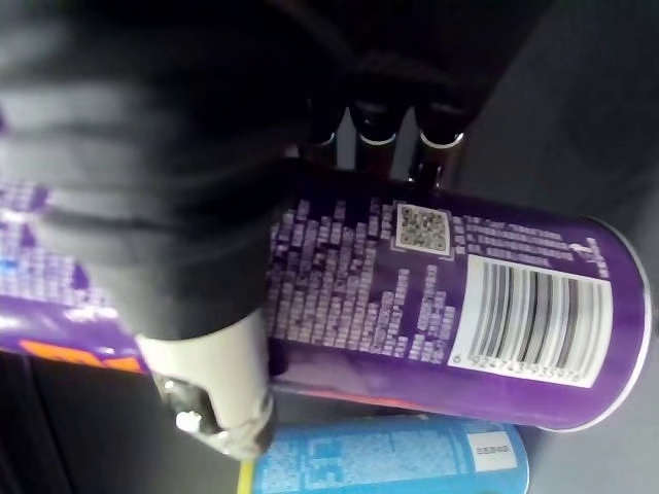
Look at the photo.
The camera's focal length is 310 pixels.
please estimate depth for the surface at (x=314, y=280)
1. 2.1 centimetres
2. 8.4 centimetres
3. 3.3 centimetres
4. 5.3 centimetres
2. 8.4 centimetres
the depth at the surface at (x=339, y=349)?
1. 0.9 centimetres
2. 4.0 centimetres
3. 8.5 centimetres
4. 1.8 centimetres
3. 8.5 centimetres
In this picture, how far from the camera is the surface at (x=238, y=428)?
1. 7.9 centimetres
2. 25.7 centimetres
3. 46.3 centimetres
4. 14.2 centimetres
1. 7.9 centimetres
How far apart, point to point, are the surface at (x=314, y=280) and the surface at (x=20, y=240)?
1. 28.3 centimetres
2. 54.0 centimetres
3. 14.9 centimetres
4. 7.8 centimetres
4. 7.8 centimetres
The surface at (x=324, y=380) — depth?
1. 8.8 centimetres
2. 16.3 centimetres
1. 8.8 centimetres
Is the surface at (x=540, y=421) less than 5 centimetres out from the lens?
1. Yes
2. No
2. No
